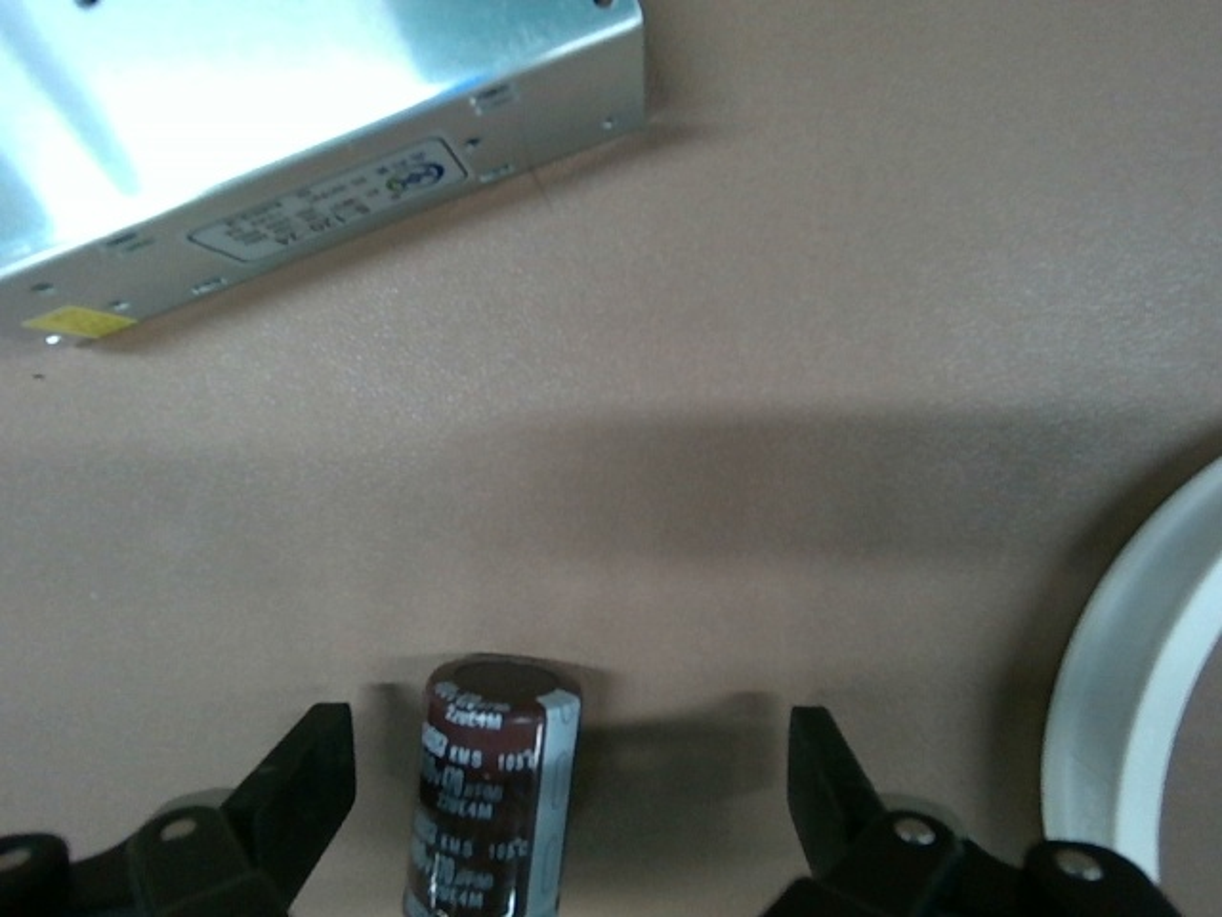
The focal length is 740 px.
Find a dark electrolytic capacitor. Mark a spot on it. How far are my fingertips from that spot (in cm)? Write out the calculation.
Where the fingertips would meet: at (570, 746), depth: about 16.4 cm
Dark electrolytic capacitor: at (499, 736), depth: about 13.1 cm
Ahead = object depth - fingertip depth = 13.1 - 16.4 = -3.3 cm
Right of the fingertips: about -1.1 cm
Down from the fingertips: about -1.4 cm
Distance = sqrt(ahead^2 + right^2 + down^2) = sqrt((-3.3)^2 + (-1.1)^2 + (-1.4)^2) = 3.7 cm
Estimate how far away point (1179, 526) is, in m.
0.14
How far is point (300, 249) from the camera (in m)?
0.15
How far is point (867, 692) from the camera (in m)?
0.15
